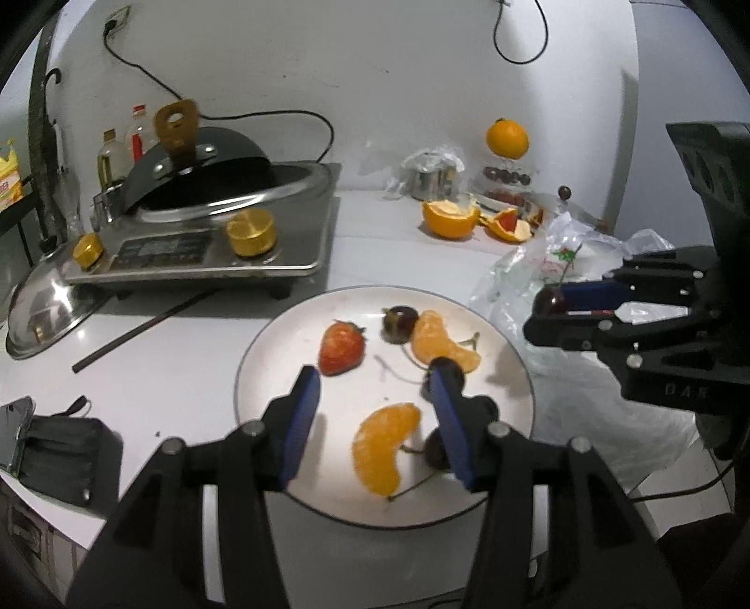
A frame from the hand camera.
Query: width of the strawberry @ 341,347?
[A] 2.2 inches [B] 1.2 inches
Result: B
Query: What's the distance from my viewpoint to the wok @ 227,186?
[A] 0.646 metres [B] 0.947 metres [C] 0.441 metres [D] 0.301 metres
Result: D
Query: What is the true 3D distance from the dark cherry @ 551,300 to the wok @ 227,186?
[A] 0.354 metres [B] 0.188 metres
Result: A
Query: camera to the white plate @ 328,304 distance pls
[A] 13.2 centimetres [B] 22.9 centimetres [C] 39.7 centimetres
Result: B
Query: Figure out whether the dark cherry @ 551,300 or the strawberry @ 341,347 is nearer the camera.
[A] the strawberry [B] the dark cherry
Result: B
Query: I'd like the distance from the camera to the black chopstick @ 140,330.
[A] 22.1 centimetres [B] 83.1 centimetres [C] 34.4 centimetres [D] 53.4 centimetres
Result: A
